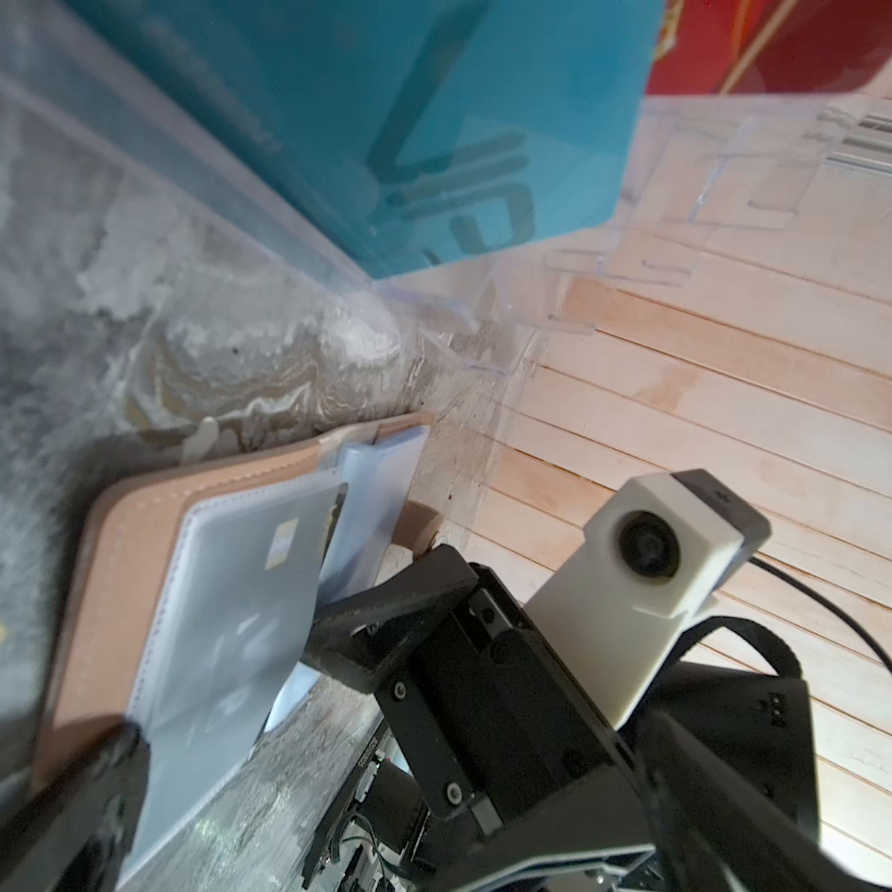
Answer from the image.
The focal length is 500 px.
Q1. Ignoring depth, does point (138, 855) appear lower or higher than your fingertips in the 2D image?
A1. lower

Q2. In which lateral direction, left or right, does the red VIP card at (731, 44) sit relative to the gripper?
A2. right

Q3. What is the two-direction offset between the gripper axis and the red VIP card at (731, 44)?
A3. right 0.050 m / up 0.105 m

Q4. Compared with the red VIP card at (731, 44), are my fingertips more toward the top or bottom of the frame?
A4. bottom

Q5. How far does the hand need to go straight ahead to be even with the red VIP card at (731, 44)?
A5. 0.028 m

